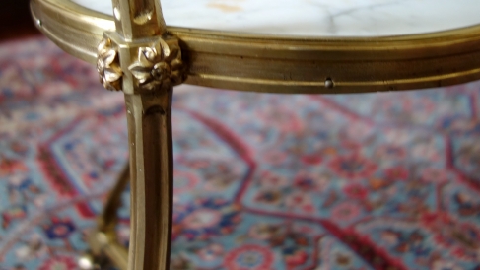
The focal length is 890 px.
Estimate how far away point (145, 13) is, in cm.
54.8
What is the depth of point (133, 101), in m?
0.570
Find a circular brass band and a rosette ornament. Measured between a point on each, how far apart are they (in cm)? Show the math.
Circular brass band: pixel (318, 51), depth ≈ 55.2 cm
Rosette ornament: pixel (158, 66), depth ≈ 55.0 cm
Difference across the image ≈ 10.0 cm
Depth difference = 55.2 - 55.0 = 0.2 cm
Distance = √(difference across the image² + depth difference²) = √(10.0² + 0.2²) = 10.0 cm
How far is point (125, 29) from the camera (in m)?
0.550
